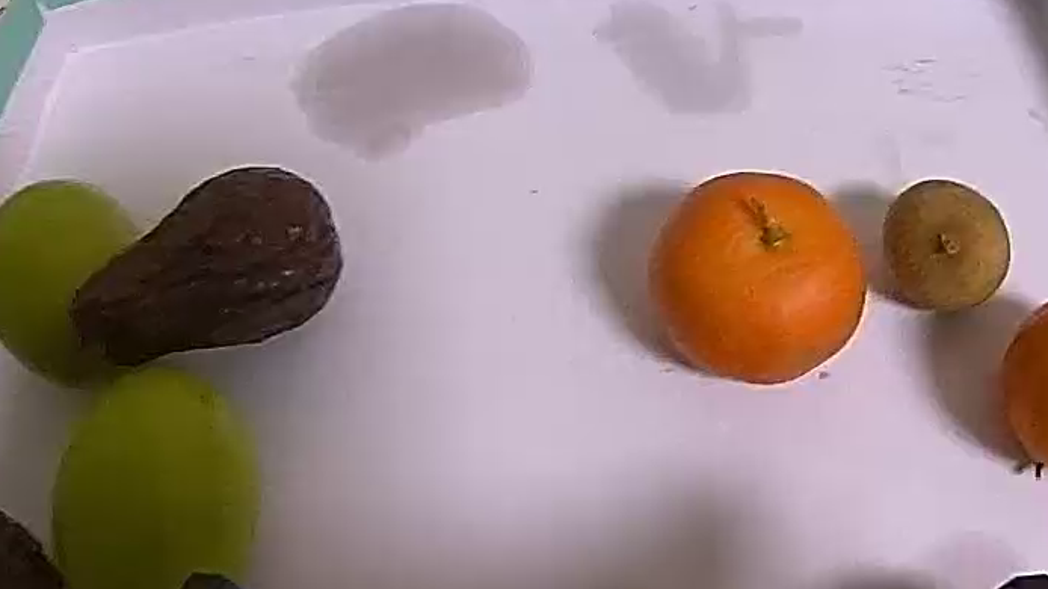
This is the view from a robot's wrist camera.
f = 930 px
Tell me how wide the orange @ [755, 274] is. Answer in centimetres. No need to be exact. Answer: 4 cm.
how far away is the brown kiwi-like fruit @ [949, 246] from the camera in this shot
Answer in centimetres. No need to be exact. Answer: 17 cm.
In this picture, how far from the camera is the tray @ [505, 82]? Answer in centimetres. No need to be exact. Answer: 22 cm.
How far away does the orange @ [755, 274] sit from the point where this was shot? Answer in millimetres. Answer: 156 mm.
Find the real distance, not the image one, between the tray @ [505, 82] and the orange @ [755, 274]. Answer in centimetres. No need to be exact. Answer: 9 cm.
